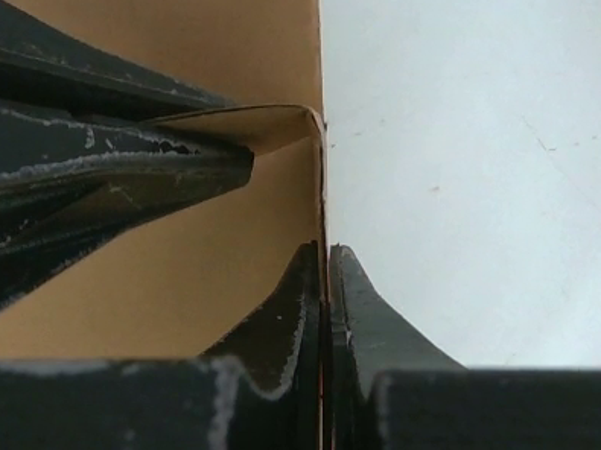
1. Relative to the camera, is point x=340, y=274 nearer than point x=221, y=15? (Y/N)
Y
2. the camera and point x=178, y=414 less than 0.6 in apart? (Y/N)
N
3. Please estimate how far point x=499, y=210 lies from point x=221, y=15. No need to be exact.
9 in
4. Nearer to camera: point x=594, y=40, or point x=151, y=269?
point x=151, y=269
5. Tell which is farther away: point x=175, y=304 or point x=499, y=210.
point x=499, y=210
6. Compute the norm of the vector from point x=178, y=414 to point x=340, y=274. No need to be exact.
3 in
